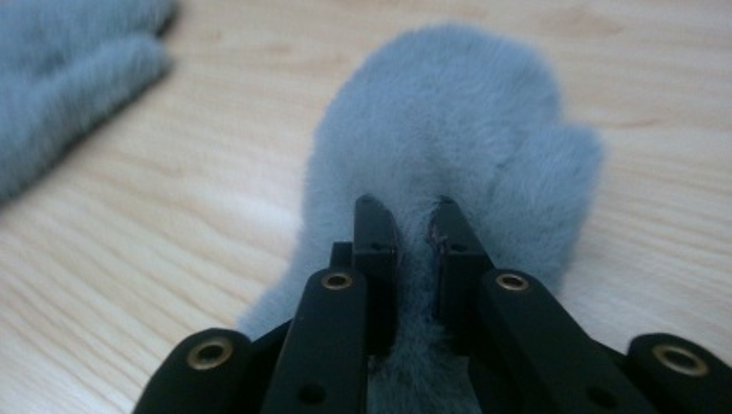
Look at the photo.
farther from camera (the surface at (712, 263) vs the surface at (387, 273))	surface at (712, 263)
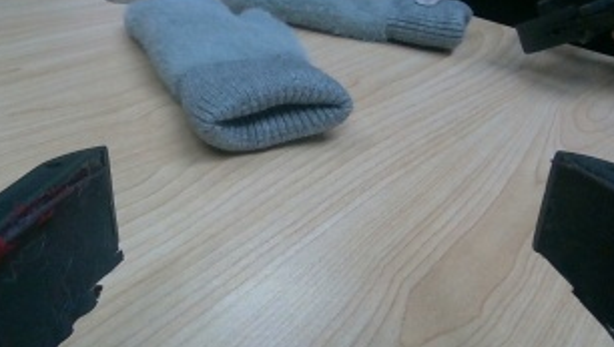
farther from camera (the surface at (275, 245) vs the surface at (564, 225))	surface at (275, 245)
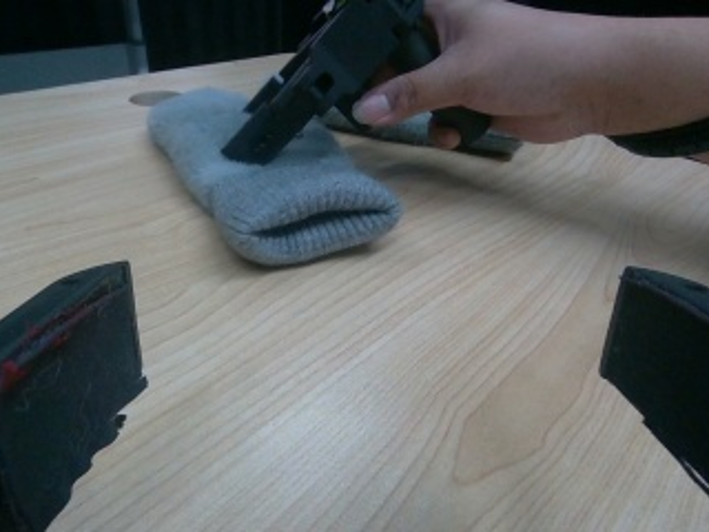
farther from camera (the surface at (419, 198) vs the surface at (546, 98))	surface at (419, 198)
